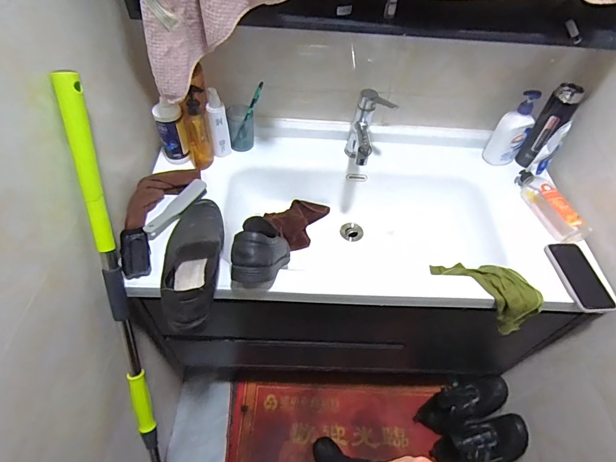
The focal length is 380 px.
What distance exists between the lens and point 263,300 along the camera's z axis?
2.414 ft

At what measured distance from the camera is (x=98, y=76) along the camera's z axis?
2.309 feet

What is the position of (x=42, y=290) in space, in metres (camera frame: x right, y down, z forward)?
(-0.417, 0.093, 0.590)

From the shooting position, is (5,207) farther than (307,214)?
No

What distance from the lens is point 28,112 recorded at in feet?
1.762

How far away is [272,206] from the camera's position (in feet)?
3.342

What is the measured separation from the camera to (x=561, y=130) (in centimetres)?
88.5

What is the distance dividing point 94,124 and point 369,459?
1.215 meters

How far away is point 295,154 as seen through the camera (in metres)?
1.034

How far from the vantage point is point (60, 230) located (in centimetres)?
62.2

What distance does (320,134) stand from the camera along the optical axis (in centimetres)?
104.0

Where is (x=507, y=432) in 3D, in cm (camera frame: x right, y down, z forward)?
(57.2, 57.6, 107.4)

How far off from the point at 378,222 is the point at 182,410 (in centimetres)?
91.3

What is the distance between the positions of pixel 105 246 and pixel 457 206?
78.8 centimetres

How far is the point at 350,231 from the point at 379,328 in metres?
0.345

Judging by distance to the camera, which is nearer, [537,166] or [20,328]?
[20,328]

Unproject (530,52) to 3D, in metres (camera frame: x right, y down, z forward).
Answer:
(0.567, -0.454, 0.954)

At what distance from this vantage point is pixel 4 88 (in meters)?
0.498

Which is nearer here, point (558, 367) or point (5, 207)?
point (5, 207)

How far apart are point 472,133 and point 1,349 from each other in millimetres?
1113

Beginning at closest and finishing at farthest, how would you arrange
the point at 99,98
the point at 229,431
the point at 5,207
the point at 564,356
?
the point at 5,207 < the point at 99,98 < the point at 564,356 < the point at 229,431

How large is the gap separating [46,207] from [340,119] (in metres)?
0.731

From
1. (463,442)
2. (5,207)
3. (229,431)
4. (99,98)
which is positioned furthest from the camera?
(229,431)
